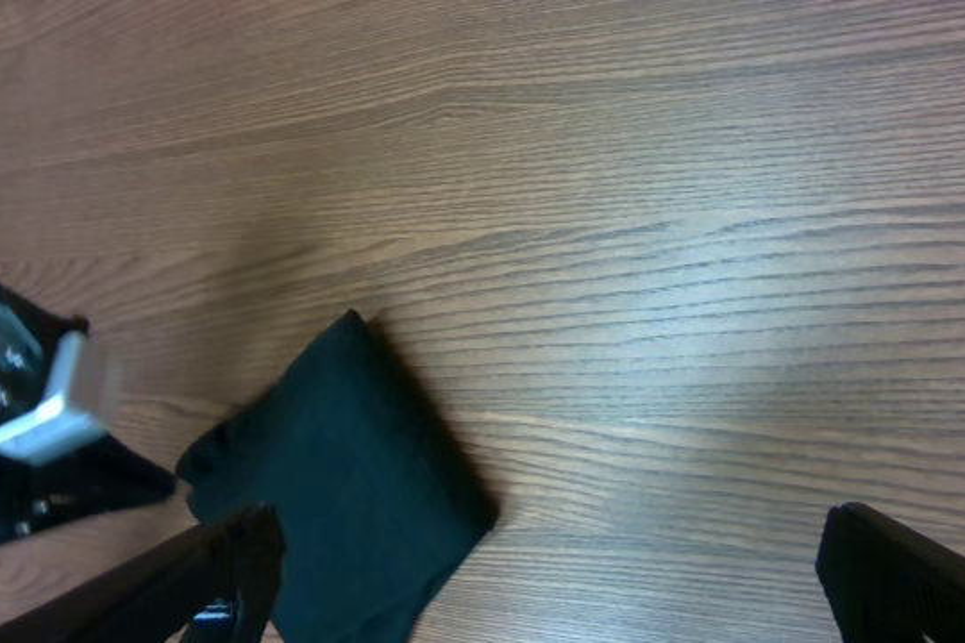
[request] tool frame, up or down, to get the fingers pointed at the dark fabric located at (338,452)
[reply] Down
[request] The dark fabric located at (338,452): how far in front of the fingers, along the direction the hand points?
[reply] Approximately 237 millimetres
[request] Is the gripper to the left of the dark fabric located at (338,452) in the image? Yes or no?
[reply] No
